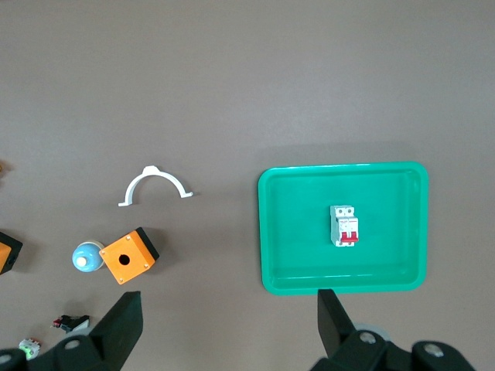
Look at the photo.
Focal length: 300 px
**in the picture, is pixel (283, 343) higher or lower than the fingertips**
Lower.

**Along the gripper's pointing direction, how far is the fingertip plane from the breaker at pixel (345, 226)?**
About 38.3 cm.

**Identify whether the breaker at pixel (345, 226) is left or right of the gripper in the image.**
Right.

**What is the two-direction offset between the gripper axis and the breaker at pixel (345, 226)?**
19.2 cm right, then 5.8 cm down.

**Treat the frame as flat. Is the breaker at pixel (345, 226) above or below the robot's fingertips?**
Above.

